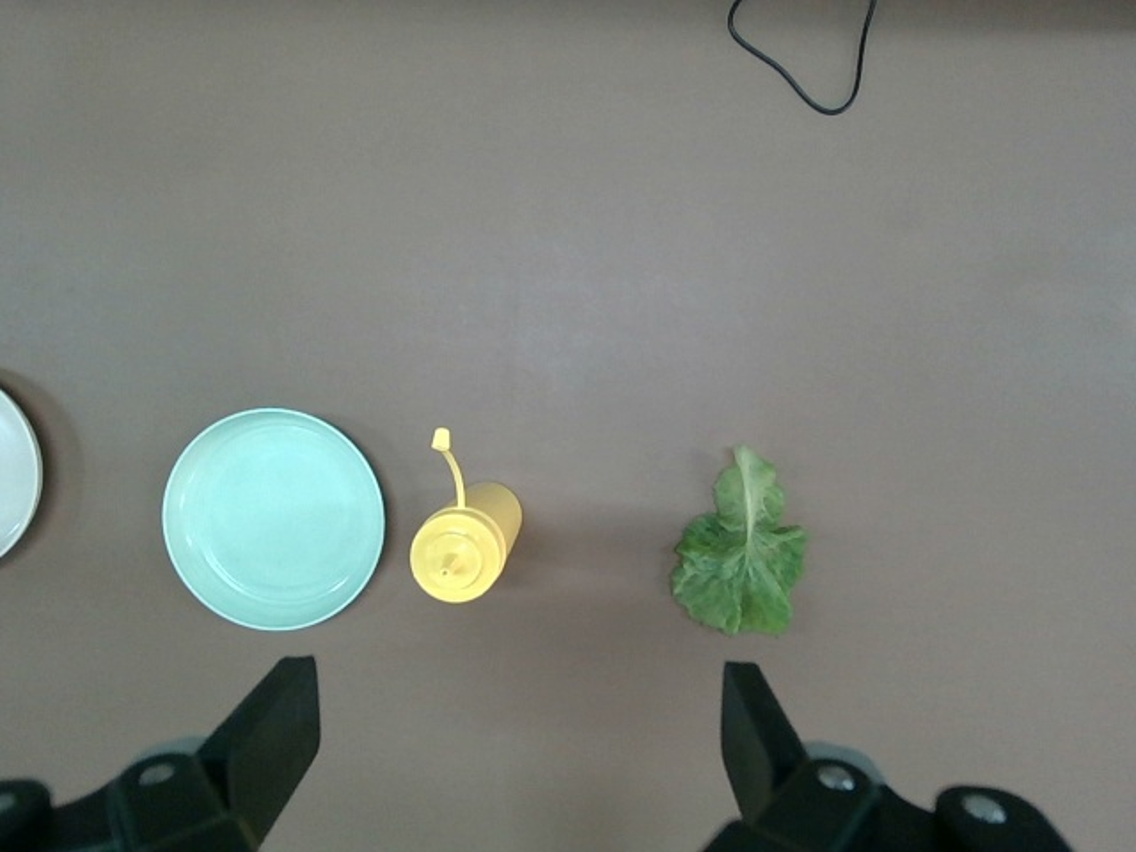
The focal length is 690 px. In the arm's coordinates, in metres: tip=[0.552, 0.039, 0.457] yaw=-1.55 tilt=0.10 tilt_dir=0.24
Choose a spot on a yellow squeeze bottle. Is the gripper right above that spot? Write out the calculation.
Yellow squeeze bottle: pixel (458, 551)
Spot straight below the gripper: (567, 482)
Gap right in the image ≈ -0.069 m
Gap up in the image ≈ -0.027 m
Image right, in the arm's axes = (cos(yaw), sin(yaw)) = (cos(-1.55), sin(-1.55)) = (0.021, -1.000)
Image up, in the arm's axes = (-sin(yaw), cos(yaw)) = (1.000, 0.021)
Move = gap right * image right + gap up * image up = -0.069 * (0.021, -1.000) + (-0.027) * (1.000, 0.021) = (-0.028, 0.068) m
New position = tip + move = (0.552, 0.039) + (-0.028, 0.068) = (0.524, 0.107) m
Length of the move = sqrt((-0.028)^2 + 0.068^2) = 0.074 m
Lined up (within 0.02 m)? 0.074 >= 0.02, so no
